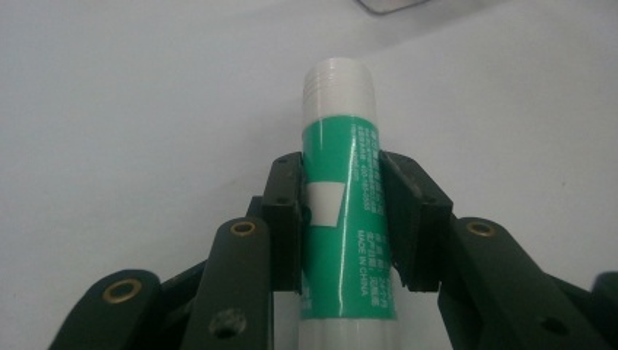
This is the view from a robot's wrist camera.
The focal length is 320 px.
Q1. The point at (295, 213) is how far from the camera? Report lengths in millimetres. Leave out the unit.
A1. 74

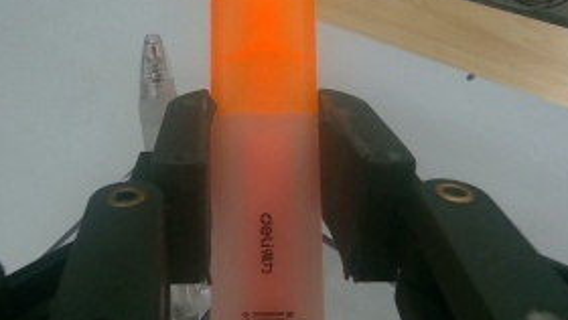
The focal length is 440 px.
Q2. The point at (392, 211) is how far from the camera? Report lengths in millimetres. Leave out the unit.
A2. 82

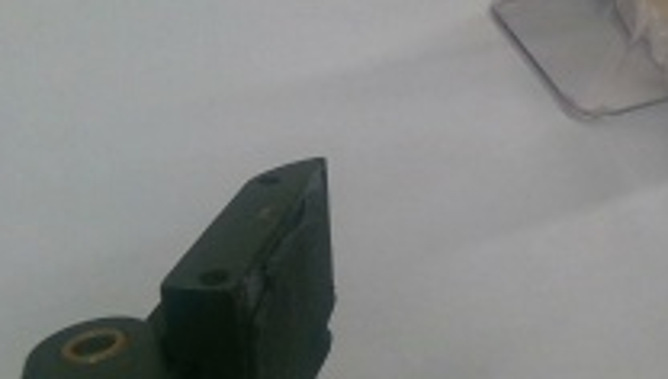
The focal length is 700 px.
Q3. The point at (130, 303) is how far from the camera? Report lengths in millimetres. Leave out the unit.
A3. 156

